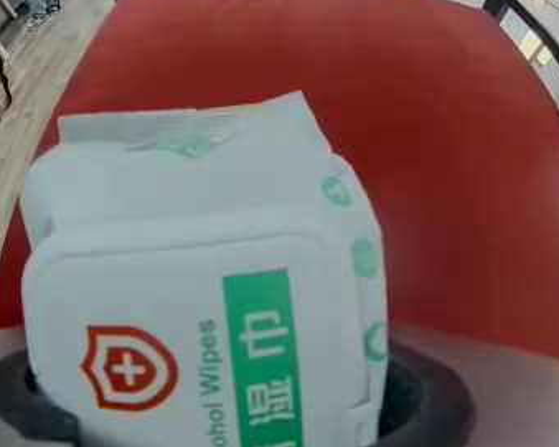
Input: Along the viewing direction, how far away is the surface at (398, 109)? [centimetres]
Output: Approximately 26.7 cm.
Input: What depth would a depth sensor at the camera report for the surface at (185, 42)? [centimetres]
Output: Approximately 26.5 cm.
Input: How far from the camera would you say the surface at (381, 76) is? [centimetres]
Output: Approximately 27.9 cm.
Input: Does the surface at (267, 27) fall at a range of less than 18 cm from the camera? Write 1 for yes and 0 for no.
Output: 0
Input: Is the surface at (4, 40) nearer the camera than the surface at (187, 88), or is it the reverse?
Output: The surface at (187, 88).
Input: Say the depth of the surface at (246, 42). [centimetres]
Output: Approximately 27.3 cm.
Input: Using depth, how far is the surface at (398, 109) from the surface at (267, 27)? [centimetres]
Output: Approximately 20.6 cm.
